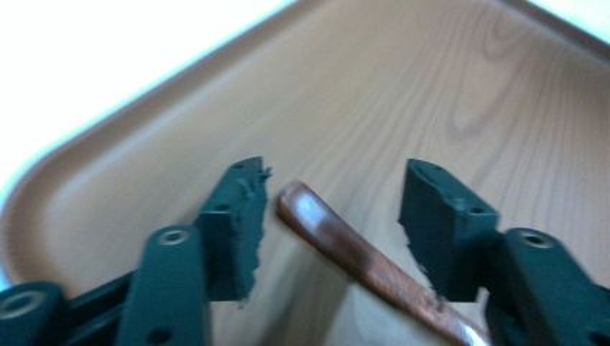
Locate the handle and estimate the distance from the camera (m). Answer: (346, 250), 0.099 metres
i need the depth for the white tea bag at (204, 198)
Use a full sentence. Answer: I'd need a view that shows the white tea bag, and this one doesn't.
Find the tray. Give the pixel, then the depth in m. Answer: (402, 92), 0.183 metres
